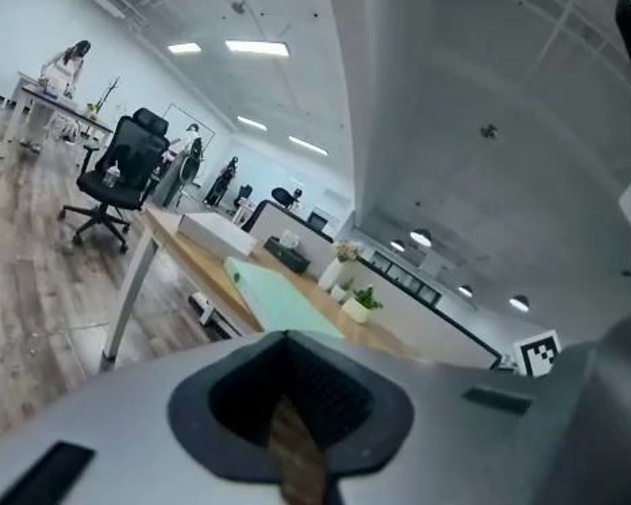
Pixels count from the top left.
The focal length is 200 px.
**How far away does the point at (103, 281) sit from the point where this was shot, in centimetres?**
87.2 centimetres

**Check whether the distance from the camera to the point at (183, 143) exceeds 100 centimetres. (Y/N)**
Y

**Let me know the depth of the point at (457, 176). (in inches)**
134.0 inches

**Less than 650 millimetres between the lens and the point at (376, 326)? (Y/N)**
N

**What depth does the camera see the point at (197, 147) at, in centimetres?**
252.8 centimetres

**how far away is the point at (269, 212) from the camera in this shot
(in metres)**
1.287 metres

